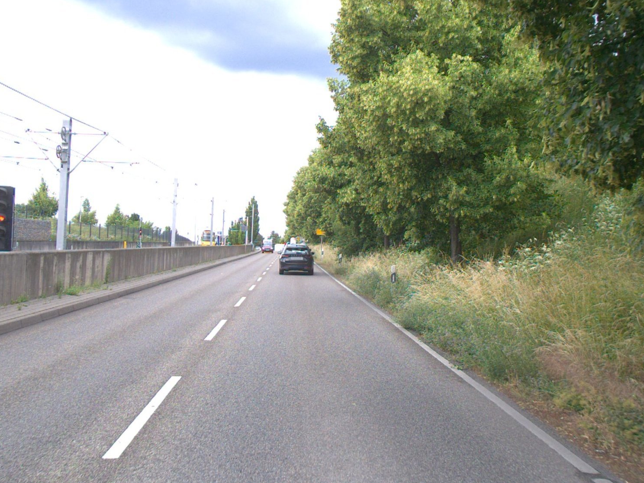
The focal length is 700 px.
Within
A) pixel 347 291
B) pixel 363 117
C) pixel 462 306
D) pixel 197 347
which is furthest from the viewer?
pixel 347 291

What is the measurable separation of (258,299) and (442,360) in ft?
34.3

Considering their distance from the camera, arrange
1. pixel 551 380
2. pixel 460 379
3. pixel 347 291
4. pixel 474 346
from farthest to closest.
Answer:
pixel 347 291 > pixel 474 346 > pixel 460 379 > pixel 551 380

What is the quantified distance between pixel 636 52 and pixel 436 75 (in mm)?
10573

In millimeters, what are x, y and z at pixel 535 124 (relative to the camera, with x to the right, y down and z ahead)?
(1908, -994, 6282)

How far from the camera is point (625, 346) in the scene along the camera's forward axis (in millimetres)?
8426

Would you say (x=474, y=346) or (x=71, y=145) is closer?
(x=474, y=346)

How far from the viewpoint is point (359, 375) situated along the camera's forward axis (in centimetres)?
836

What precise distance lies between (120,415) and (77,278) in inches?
511

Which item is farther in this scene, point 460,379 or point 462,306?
point 462,306

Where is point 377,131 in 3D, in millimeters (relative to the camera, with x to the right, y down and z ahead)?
(1284, -2436, 16329)

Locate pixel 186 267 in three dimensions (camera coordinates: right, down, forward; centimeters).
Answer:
(-726, 133, 3725)

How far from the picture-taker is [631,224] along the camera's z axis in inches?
281

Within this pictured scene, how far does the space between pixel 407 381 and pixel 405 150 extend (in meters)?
8.47

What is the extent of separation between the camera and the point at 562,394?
23.6 feet

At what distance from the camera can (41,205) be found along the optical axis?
64.8 m

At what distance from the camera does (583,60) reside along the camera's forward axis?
534 centimetres

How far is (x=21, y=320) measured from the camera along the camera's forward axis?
12.4m

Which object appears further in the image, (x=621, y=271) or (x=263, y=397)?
(x=621, y=271)

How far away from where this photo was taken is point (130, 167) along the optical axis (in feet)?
104

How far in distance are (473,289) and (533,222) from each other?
22.5ft

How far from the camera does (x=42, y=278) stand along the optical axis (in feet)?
52.6

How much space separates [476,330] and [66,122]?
88.3 feet
